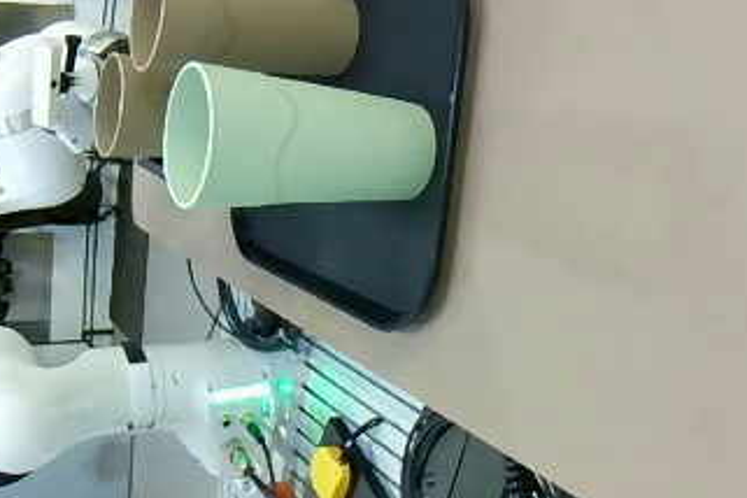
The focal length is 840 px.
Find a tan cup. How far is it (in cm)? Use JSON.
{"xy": [198, 10], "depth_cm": 54.2}
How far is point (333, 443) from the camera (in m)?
0.932
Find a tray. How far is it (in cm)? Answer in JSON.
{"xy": [368, 259], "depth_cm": 61.1}
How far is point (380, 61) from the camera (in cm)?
59.0
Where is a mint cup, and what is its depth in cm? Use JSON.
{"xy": [254, 138], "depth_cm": 46.0}
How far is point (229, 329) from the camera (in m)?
1.115
